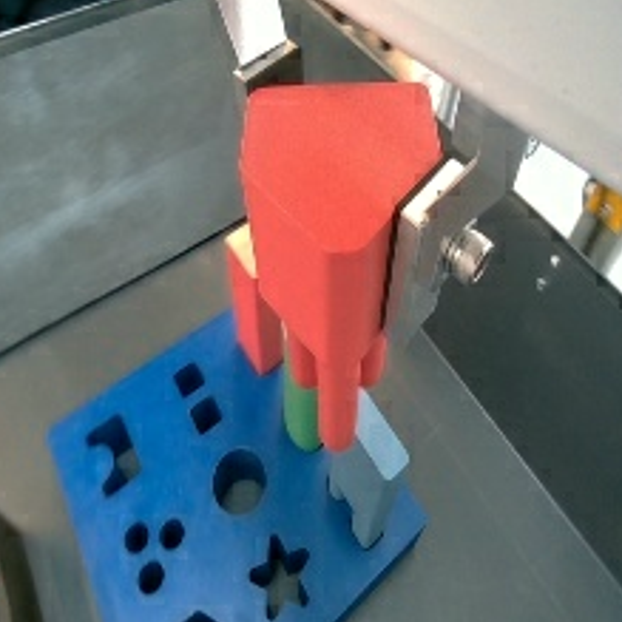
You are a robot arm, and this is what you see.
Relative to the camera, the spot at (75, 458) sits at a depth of 0.36 metres.
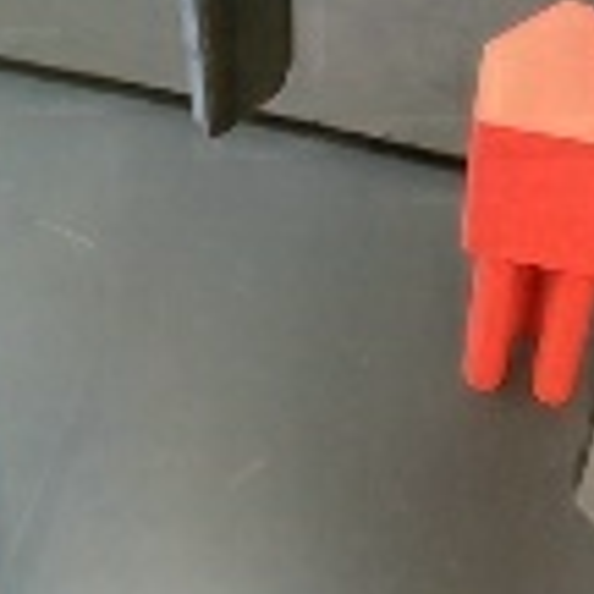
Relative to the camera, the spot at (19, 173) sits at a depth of 0.40 metres.
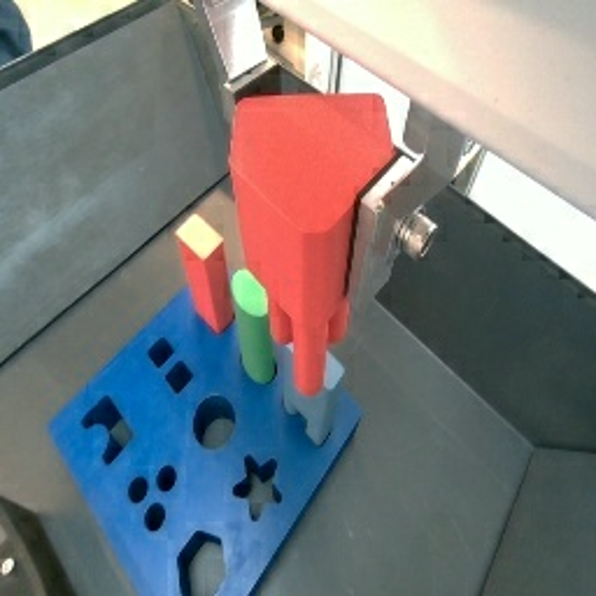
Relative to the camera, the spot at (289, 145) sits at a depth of 0.12 metres.
